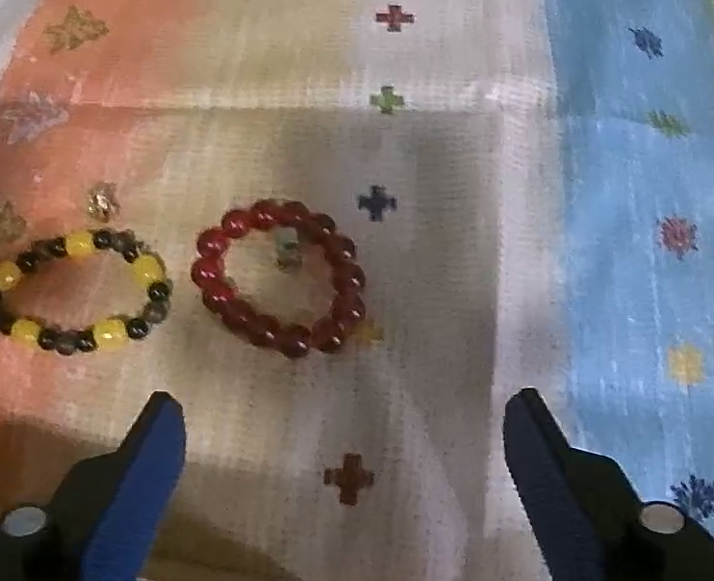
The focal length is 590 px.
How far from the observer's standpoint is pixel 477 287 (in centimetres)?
23.2

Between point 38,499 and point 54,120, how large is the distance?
0.191 m

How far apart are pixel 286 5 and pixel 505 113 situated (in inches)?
5.38

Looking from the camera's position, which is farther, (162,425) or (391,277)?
(391,277)

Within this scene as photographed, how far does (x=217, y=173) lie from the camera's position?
261mm

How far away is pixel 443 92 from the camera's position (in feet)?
0.878

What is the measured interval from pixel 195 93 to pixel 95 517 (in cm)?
24.4

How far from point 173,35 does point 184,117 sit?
62 millimetres

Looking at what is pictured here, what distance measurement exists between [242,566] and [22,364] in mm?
126

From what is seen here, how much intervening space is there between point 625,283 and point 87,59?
0.987ft

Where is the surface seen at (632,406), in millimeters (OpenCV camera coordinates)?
(108, 46, 211)

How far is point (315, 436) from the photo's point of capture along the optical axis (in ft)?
0.711

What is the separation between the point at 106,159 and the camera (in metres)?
0.267

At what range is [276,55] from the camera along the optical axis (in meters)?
0.284

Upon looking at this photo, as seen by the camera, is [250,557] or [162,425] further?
[250,557]

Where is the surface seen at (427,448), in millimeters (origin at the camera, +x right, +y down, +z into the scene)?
(26, 58, 210)

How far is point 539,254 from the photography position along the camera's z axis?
0.772 ft

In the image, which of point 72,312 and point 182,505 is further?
point 72,312

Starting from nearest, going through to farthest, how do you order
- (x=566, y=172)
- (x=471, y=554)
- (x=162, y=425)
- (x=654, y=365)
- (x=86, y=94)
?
(x=162, y=425), (x=471, y=554), (x=654, y=365), (x=566, y=172), (x=86, y=94)

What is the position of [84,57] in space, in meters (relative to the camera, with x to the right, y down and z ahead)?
(-0.156, -0.131, 0.293)

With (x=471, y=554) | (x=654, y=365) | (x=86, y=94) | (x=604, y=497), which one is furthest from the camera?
(x=86, y=94)

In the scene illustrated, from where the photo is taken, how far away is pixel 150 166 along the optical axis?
0.265 m

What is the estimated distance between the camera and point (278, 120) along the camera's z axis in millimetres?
269
